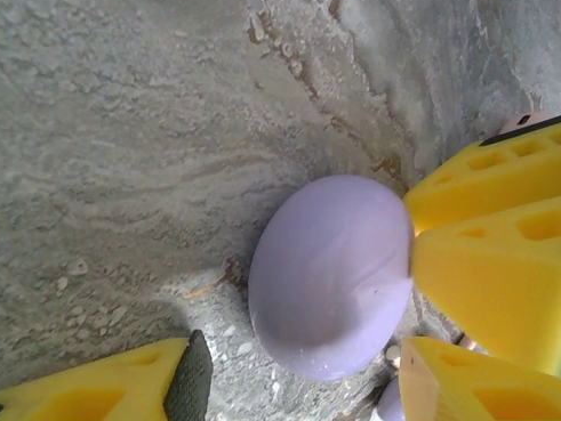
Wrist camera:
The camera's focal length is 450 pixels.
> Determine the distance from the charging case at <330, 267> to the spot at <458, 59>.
Straight line: 9.9 cm.
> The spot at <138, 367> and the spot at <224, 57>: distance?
Just about 5.9 cm.
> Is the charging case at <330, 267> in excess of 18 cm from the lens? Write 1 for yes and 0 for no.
0
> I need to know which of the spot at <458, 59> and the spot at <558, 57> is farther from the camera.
The more distant is the spot at <558, 57>.
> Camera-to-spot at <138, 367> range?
Maybe 7.6 cm.
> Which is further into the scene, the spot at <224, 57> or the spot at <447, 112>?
My answer is the spot at <447, 112>.
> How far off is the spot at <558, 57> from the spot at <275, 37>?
~18.9 cm
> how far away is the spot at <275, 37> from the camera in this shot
9.6 cm from the camera.
